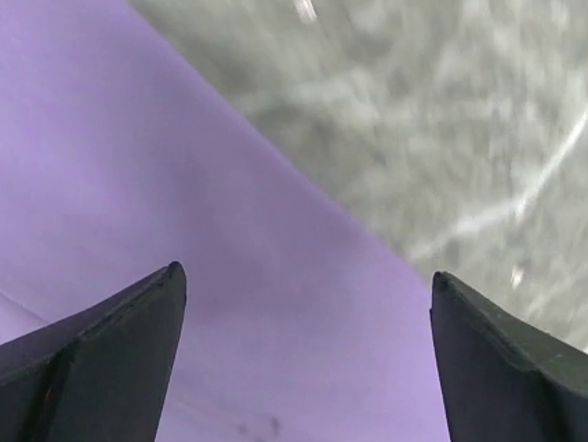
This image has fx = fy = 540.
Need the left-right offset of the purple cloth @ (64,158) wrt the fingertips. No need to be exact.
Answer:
Left: 8 centimetres.
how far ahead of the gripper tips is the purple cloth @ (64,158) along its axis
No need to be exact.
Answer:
Roughly 4 centimetres.
